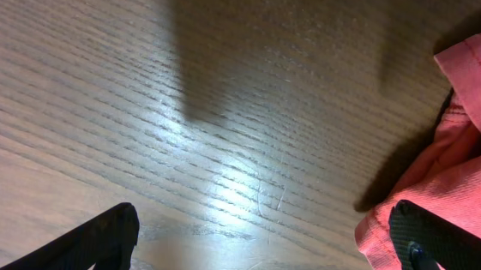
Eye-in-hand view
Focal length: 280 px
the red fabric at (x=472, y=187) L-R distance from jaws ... 87 millimetres to the right
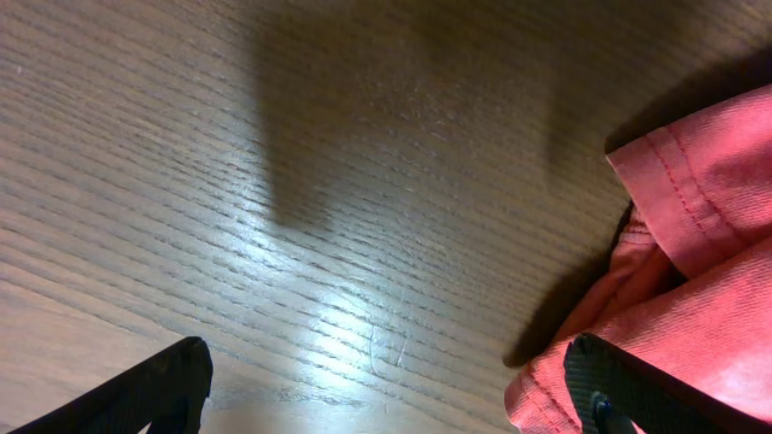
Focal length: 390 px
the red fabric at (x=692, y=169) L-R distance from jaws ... 92 millimetres to the right
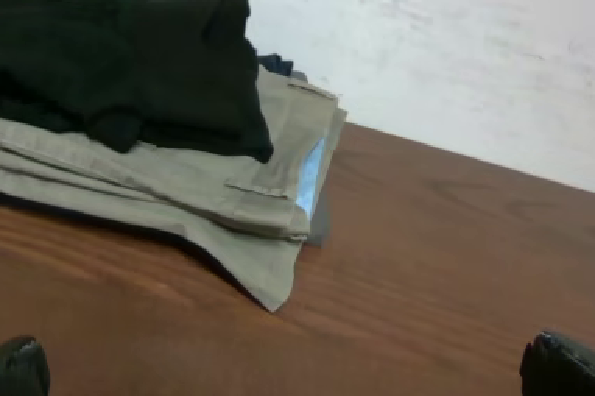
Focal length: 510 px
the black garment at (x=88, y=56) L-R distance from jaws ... 131 millimetres to the left
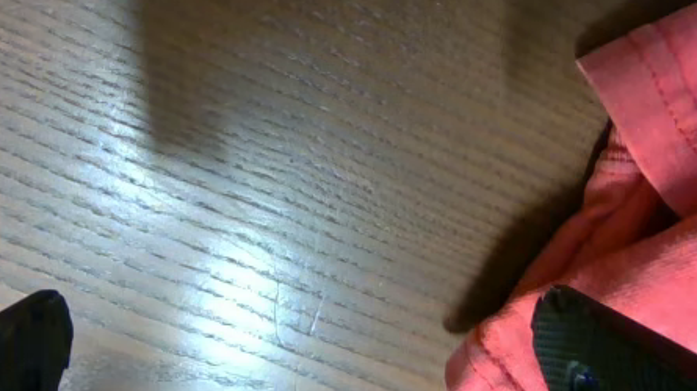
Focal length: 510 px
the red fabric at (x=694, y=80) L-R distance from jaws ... 95 millimetres to the right
